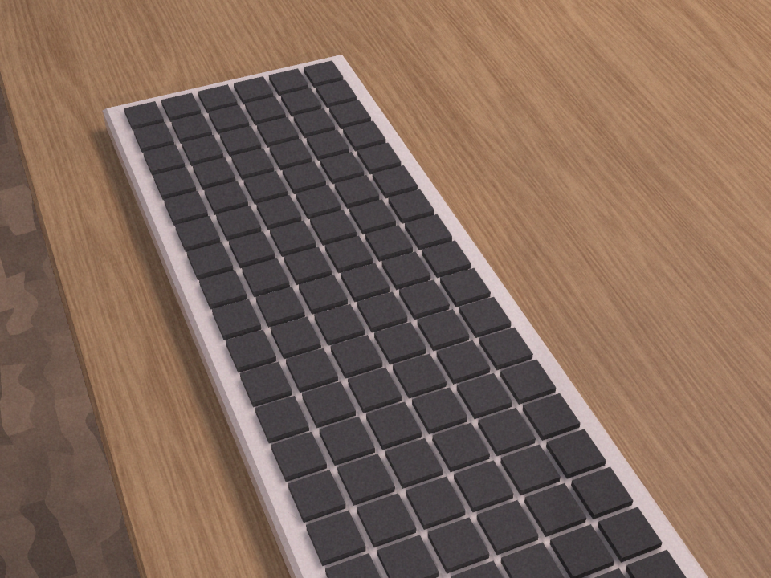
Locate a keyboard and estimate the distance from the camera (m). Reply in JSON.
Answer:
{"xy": [373, 347], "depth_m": 0.467}

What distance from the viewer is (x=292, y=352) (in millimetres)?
466

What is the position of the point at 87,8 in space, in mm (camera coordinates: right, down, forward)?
(-174, -164, 681)

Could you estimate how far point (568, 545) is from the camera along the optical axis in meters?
0.402

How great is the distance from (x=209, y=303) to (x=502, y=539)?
0.529 ft

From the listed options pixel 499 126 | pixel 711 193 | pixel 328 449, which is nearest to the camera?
pixel 328 449

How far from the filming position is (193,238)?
513 mm

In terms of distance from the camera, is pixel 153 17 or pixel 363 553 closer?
pixel 363 553

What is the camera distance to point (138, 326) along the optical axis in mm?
499

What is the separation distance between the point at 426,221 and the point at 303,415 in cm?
12.0

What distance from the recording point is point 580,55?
64.7cm

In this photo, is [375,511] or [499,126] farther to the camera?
[499,126]

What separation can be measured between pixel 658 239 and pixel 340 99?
173mm

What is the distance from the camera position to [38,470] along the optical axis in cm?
151.2

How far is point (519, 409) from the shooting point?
0.449 m

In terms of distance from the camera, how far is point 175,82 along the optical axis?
628 mm

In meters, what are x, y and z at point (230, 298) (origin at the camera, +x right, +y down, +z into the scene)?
(-0.064, 0.004, 0.487)

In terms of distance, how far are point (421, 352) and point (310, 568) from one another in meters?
0.106
